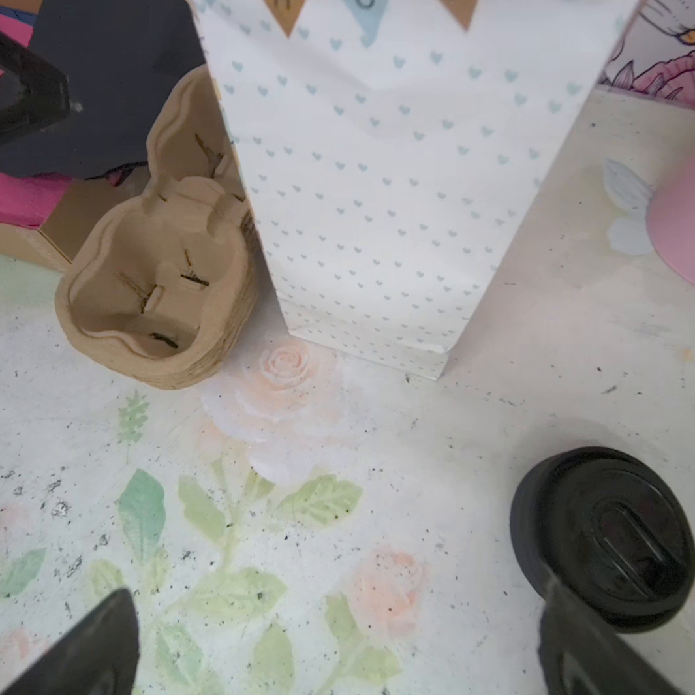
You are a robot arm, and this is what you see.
Operator: Is the black lid at pixel x=601, y=527 positioned to the left or right of the gripper in this frame?
Robot: right
Operator: What's the forward offset of the white dotted paper bag at pixel x=405, y=70 from the fingertips along the tool axis (cm)?
Robot: about 7.8cm
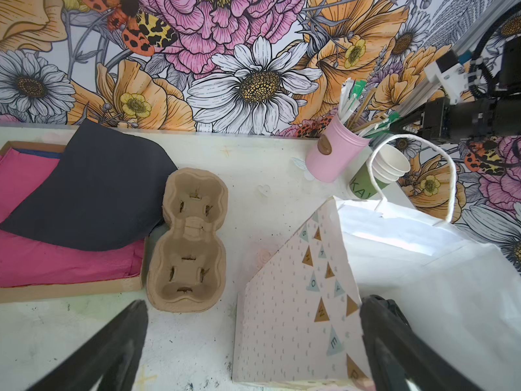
Operator: Is the dark tissue sheet at pixel x=92, y=208 positioned to the left or right of the gripper in this frame?
Robot: left
Operator: What's the forward offset of the dark tissue sheet at pixel x=92, y=208 from the fingertips along the tool axis (cm)?
Robot: about 22.2cm
